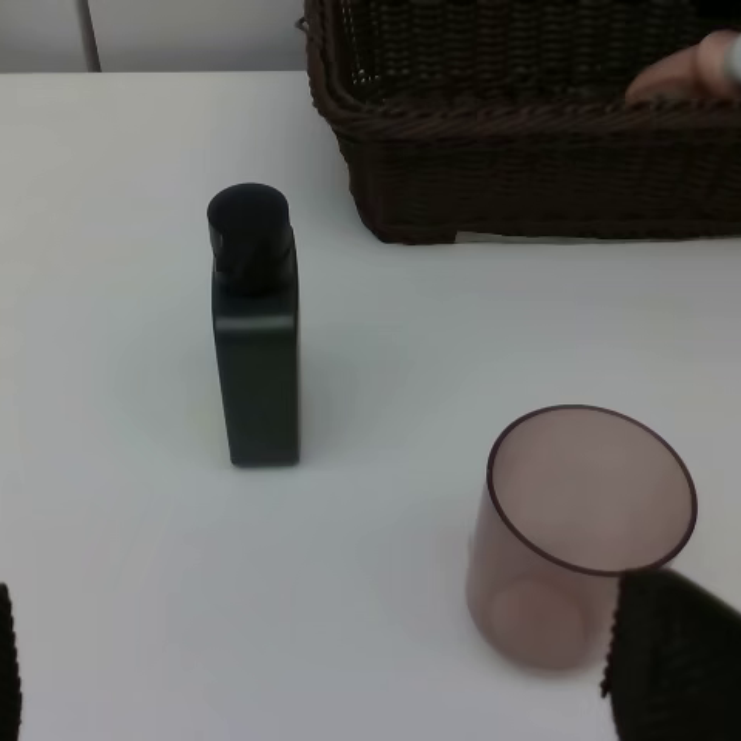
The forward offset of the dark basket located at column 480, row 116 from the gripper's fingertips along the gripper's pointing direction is 36 cm.
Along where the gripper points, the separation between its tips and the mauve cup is 20 cm.
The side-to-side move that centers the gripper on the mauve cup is 11 cm to the right.
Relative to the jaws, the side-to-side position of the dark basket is 9 cm to the right.
